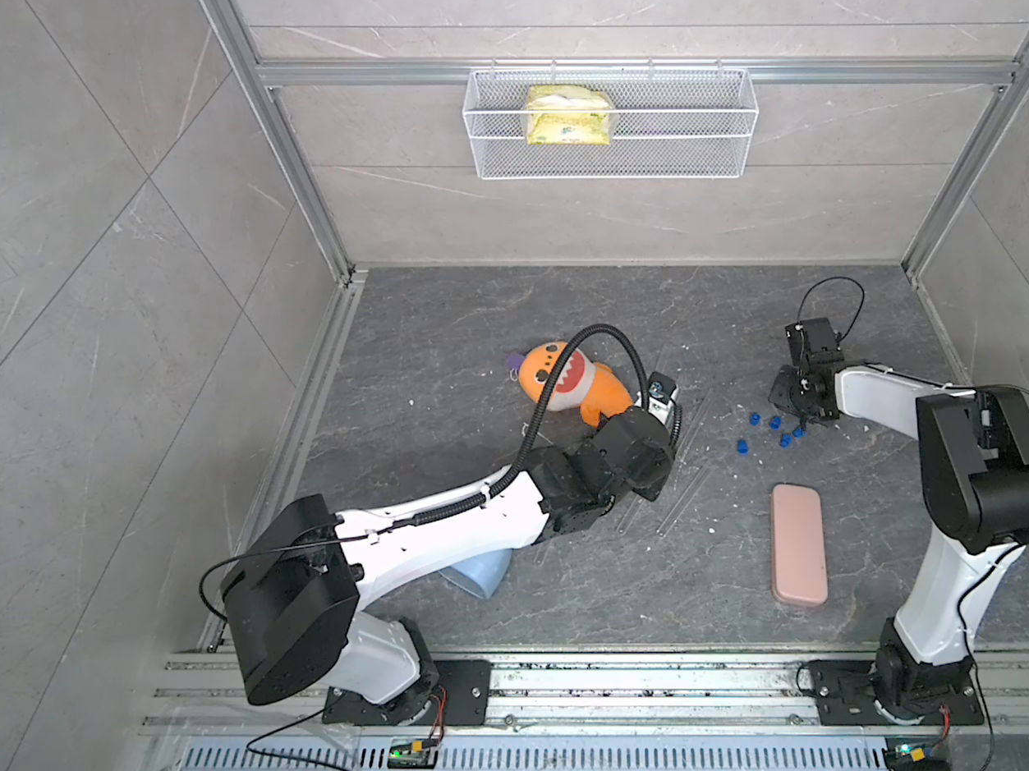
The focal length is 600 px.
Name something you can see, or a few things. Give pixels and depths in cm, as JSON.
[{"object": "yellow packet in basket", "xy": [582, 121], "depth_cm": 88.0}, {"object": "white wire basket", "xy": [578, 123], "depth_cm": 87.5}, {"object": "pink rectangular case", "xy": [798, 553], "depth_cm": 84.0}]
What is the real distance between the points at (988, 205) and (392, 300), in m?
1.115
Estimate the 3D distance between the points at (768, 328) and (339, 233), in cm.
87.1
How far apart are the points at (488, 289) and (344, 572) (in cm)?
80.5
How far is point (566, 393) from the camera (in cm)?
96.4
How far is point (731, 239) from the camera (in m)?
1.227
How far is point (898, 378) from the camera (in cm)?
66.0
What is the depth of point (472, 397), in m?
1.038
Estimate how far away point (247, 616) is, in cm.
44.8
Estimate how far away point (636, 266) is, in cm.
124.5
